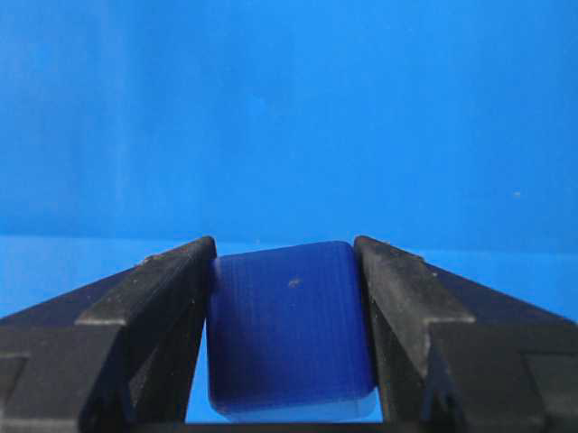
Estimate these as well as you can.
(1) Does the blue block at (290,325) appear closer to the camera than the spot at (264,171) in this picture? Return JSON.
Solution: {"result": true}
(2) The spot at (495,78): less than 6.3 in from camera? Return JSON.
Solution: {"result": false}
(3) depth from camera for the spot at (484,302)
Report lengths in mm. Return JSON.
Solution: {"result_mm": 97}
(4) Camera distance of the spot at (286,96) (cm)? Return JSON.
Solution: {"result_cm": 38.2}
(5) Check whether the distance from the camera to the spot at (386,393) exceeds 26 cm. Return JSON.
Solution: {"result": false}
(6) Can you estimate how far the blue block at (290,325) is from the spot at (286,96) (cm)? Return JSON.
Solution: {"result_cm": 27.5}
